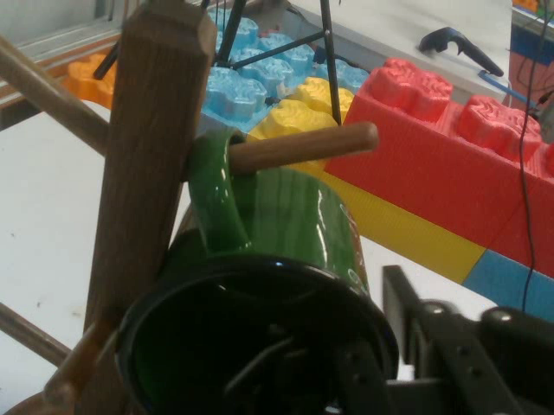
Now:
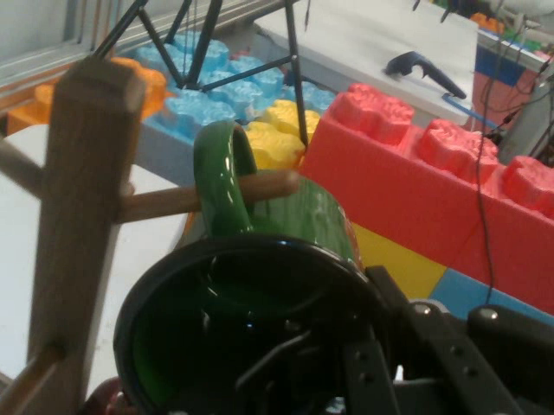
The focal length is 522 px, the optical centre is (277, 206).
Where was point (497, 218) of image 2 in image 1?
[539, 197]
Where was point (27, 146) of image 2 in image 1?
hidden
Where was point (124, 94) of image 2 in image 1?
[198, 34]
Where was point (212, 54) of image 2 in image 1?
[242, 31]
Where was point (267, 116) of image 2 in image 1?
[298, 94]
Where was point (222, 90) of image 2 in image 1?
[252, 67]
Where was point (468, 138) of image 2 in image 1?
[510, 115]
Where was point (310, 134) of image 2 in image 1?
[343, 112]
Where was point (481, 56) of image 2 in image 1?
[516, 35]
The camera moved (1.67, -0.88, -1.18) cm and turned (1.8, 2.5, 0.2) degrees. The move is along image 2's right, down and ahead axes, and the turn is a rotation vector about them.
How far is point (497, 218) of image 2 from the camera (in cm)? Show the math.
In image 1: (539, 197)
Lens distortion: small
Without the rotation = (539, 197) rotated by (-1.8, -2.5, -0.2) degrees = (511, 213)
Shift in x = 511 - 497 = 14 px
Pixels from centre = 511 - 277 = 234 px
Depth = (focal length * move right - pixels from centre * move ahead) / shift = (522 * 1.67 - 234 * (-1.18)) / 14 = (871.74 - (-276.12)) / 14 = 1147.86 / 14 = 82.0 cm
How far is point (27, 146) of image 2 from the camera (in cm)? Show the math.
In image 1: hidden, so can't triangulate
Depth by eye: about 63.3 cm
